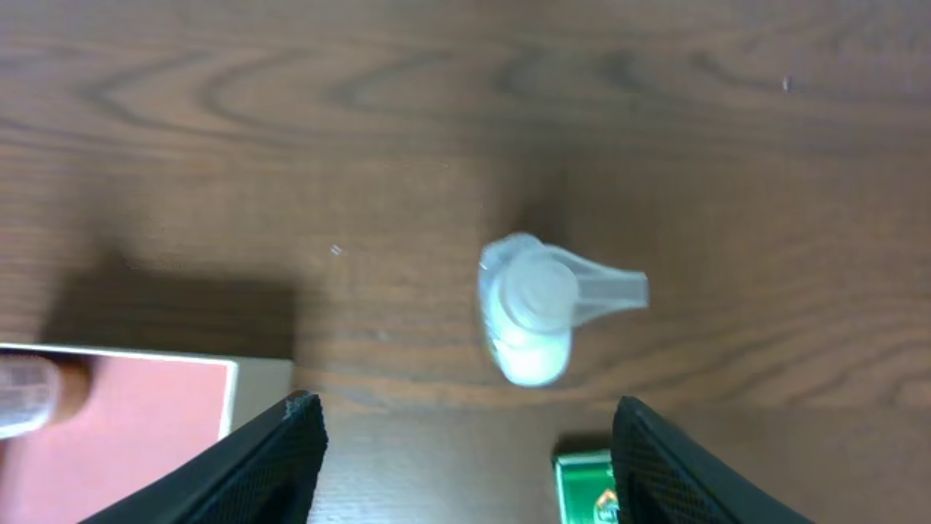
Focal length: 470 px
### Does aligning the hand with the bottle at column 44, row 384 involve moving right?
no

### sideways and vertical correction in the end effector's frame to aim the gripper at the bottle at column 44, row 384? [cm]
You'd move 26.5 cm left and 12.4 cm down.

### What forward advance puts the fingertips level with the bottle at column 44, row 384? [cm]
16.3 cm or so.

